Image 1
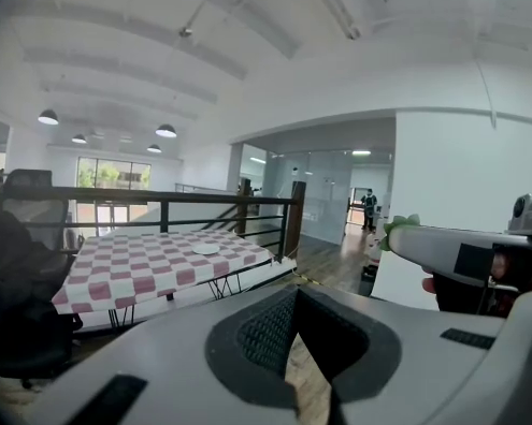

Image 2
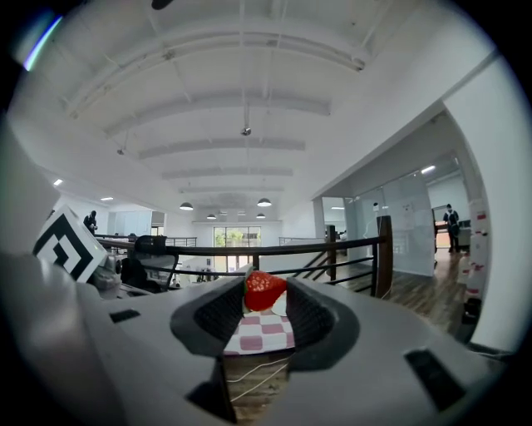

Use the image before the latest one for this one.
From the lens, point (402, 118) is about 1.16 meters away.
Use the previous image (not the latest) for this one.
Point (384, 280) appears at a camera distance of 1.40 meters.
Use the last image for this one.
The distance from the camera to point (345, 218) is 4.04 meters.
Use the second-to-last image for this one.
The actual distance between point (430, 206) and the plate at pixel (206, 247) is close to 1.87 meters.
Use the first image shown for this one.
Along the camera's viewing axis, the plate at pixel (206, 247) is 0.96 meters out.
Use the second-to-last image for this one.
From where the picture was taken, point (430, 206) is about 1.04 meters away.
